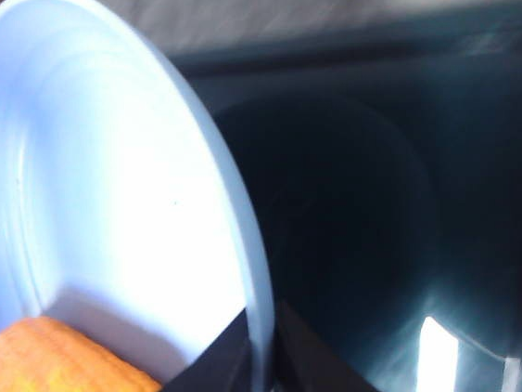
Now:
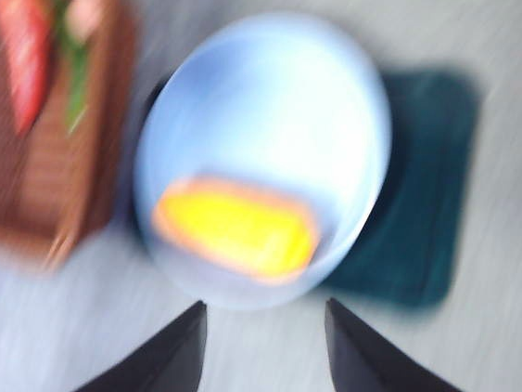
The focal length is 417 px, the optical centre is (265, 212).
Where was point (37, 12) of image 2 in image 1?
out of view
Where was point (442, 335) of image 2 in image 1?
out of view
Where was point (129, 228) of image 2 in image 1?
hidden
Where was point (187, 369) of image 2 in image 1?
on the gripper
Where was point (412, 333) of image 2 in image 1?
out of view
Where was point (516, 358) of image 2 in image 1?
out of view
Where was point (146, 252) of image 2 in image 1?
hidden
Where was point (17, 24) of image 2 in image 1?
out of view
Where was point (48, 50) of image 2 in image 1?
out of view
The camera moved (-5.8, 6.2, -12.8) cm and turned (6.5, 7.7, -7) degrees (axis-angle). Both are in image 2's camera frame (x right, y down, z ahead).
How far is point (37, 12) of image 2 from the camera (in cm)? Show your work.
Match in image 1: out of view, so can't triangulate
Estimated depth ≈ 39.1 cm
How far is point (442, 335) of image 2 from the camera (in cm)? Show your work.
Match in image 1: out of view, so can't triangulate
Estimated depth ≈ 24.9 cm
